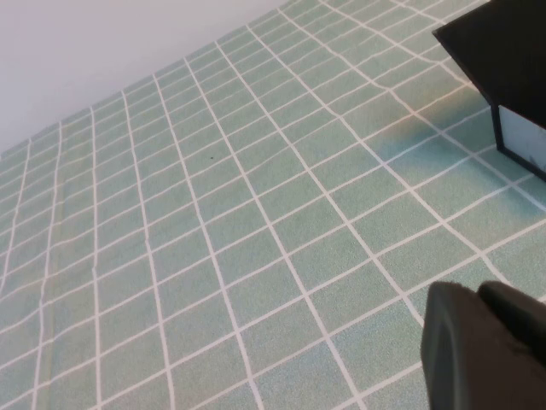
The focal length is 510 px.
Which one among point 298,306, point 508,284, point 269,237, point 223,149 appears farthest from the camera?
point 223,149

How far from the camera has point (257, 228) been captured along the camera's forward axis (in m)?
0.374

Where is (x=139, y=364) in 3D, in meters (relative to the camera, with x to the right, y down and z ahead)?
(-0.082, 0.095, 0.324)

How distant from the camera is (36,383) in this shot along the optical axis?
1.144 ft

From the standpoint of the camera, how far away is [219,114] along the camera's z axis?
20.93 inches

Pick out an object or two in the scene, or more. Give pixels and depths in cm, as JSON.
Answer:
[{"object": "case", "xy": [503, 77], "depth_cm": 30.5}]

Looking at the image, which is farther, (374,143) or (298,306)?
(374,143)

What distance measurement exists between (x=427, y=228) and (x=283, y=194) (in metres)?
0.119

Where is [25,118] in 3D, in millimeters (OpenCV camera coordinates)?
(-328, -126, 697)

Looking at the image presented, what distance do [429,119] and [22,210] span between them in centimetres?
42.3

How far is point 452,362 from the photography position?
8.7 centimetres

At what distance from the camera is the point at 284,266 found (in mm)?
334

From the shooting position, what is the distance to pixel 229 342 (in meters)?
0.307

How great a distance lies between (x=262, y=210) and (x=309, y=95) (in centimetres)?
15.2

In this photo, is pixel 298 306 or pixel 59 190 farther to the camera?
pixel 59 190

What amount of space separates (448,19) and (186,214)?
300mm

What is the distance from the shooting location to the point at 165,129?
0.557 metres

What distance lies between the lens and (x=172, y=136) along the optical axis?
21.18 inches
